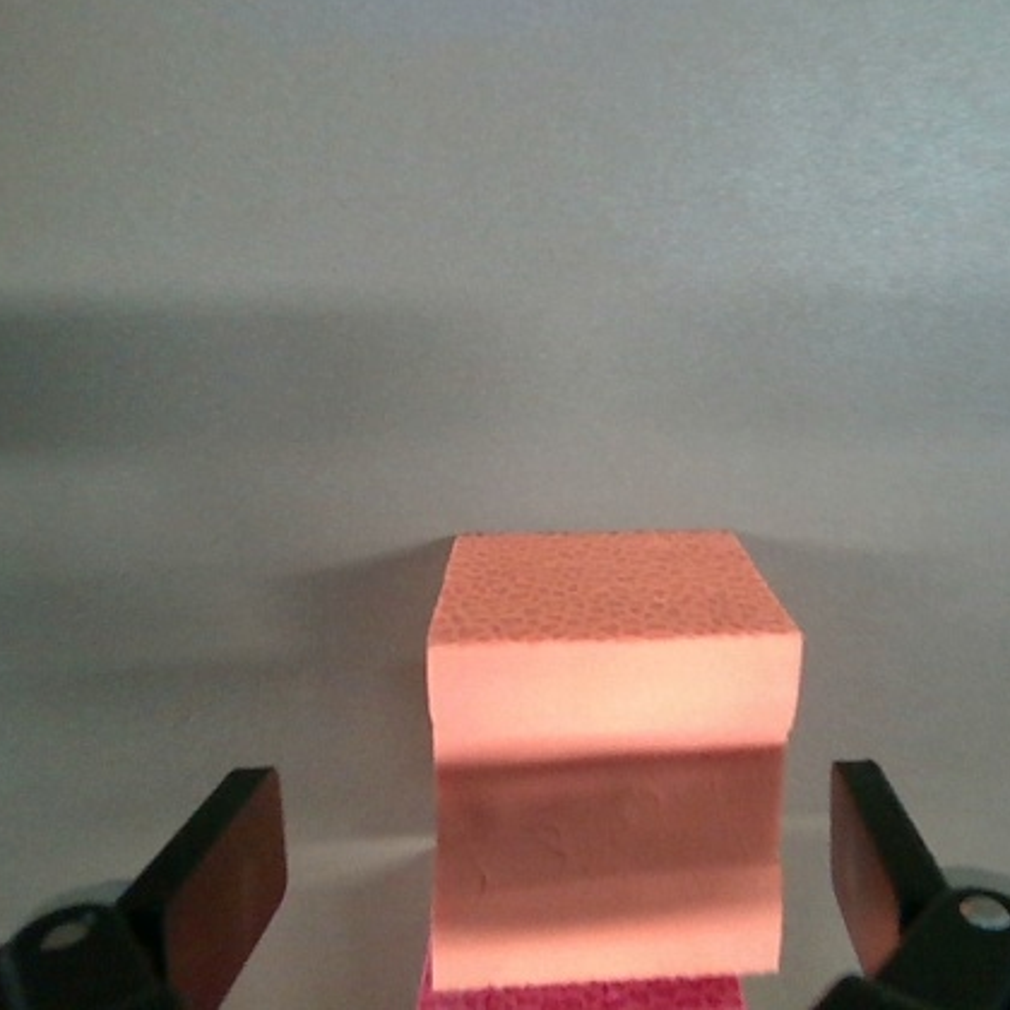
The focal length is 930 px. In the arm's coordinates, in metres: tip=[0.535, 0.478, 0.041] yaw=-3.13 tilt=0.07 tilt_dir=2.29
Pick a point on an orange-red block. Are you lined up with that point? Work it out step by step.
Orange-red block: pixel (609, 700)
Going straight down, the gripper lands at: (560, 775)
Error right in the image ≈ 0.008 m
Error up in the image ≈ 0.023 m
Image right, in the arm's axes = (cos(yaw), sin(yaw)) = (cos(-3.13), sin(-3.13)) = (-1.000, -0.012)
Image up, in the arm's axes = (-sin(yaw), cos(yaw)) = (0.012, -1.000)
Move = error right · image right + error up · image up = 0.008 · (-1.000, -0.012) + 0.023 · (0.012, -1.000) = (-0.008, -0.023) m
Goal = tip + move = (0.535, 0.478) + (-0.008, -0.023) = (0.527, 0.455) m
Length of the move = √((-0.008)² + (-0.023)²) = 0.024 m
Lined up (within 0.02 m)? 0.024 ≥ 0.02, so no
